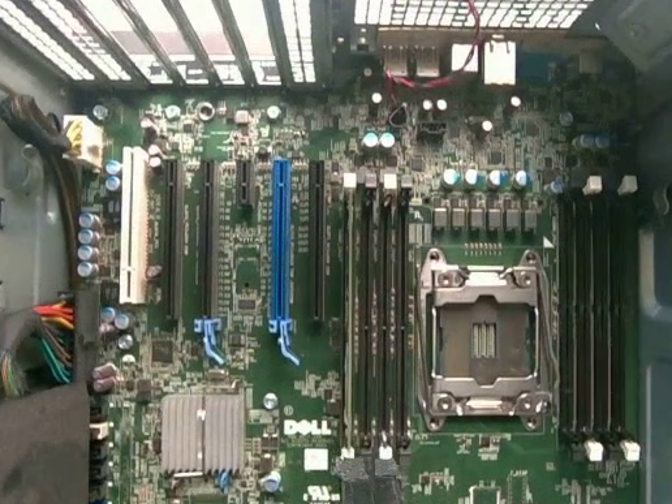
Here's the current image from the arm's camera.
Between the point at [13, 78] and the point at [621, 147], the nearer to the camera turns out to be the point at [13, 78].
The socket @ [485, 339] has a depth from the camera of 28.9 cm.
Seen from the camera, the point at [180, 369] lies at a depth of 28.9 cm.
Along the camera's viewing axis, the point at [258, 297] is 29.3 cm out.
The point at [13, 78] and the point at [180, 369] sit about 16.8 cm from each other.
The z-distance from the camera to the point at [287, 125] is 30.2 cm.
